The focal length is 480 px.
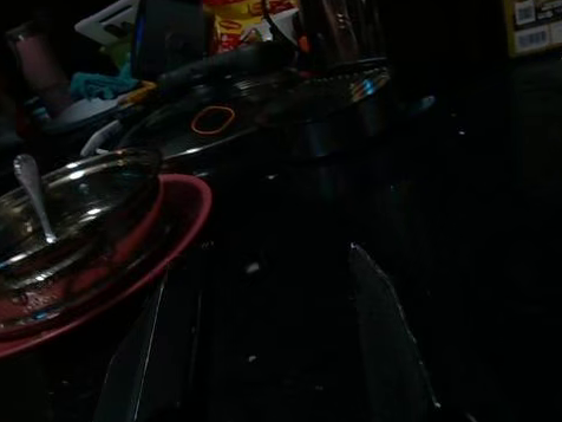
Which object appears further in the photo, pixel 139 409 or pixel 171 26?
pixel 171 26

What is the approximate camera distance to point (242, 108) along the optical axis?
516 mm

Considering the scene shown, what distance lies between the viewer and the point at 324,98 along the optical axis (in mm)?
396

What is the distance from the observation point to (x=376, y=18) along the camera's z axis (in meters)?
0.39

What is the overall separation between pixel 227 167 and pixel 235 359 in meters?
0.24

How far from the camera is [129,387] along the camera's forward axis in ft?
0.22

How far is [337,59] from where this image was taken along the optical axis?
1.415ft

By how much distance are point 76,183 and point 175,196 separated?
0.08 m

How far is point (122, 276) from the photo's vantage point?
0.825 ft

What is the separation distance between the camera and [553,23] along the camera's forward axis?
41.7 centimetres

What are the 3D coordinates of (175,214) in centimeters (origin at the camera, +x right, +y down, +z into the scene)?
(-7.1, 0.2, 31.4)

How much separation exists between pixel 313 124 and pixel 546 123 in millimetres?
153

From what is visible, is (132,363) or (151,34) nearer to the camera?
(132,363)

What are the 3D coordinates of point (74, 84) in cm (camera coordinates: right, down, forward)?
(-43.4, -26.6, 96.0)

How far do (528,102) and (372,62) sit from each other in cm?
12.3

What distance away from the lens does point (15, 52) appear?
0.96 m

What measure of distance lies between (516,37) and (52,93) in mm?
913

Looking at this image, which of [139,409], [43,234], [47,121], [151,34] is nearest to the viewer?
[139,409]

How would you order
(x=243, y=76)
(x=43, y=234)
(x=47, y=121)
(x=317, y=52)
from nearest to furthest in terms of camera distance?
1. (x=43, y=234)
2. (x=317, y=52)
3. (x=243, y=76)
4. (x=47, y=121)

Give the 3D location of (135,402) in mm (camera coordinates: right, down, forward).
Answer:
(-20, 26, 64)

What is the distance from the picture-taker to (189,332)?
0.07m

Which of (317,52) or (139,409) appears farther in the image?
(317,52)

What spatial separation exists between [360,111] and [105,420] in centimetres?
32.7
